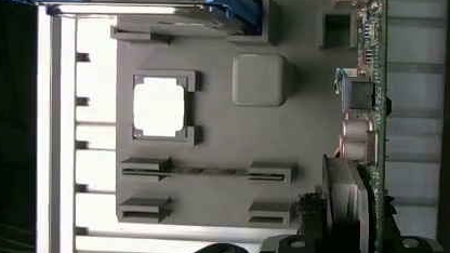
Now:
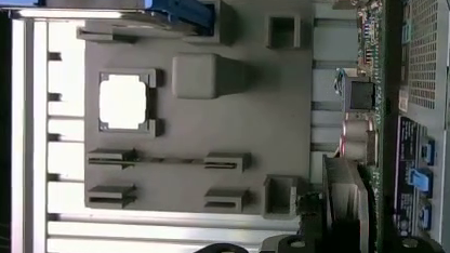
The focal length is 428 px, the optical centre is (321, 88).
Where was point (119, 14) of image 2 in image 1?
[172, 9]
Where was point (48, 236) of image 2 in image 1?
[75, 251]
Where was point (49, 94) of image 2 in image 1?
[77, 98]
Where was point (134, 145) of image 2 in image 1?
[170, 154]
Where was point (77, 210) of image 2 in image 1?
[107, 224]
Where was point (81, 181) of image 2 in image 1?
[112, 192]
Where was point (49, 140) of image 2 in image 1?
[77, 147]
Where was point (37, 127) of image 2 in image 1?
[64, 133]
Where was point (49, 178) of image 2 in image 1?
[76, 190]
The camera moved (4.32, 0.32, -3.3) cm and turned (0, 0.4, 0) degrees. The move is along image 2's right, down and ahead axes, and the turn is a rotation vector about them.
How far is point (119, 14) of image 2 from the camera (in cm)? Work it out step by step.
Same point in image 1: (172, 9)
Lens distortion: small
Corrected for the turn = (172, 9) rotated by (0, -0.4, 0) degrees = (169, 9)
Shift in x = 169 - 119 = 50 px
Pixels from centre = 169 - 321 = -152 px
Depth = (focal length × move right - pixels from centre × move ahead) / shift = (428 × 4.32 - (-152) × (-3.3)) / 50 = (1848.96 - 501.6) / 50 = 1347.36 / 50 = 26.9 cm
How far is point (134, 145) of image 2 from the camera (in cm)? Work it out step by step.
Same point in image 1: (170, 154)
Lens distortion: small
Corrected for the turn = (170, 154) rotated by (0, -0.4, 0) degrees = (167, 154)
Shift in x = 167 - 134 = 33 px
Pixels from centre = 167 - 321 = -154 px
Depth = (focal length × move right - pixels from centre × move ahead) / shift = (428 × 4.32 - (-154) × (-3.3)) / 33 = (1848.96 - 508.2) / 33 = 1340.76 / 33 = 40.6 cm
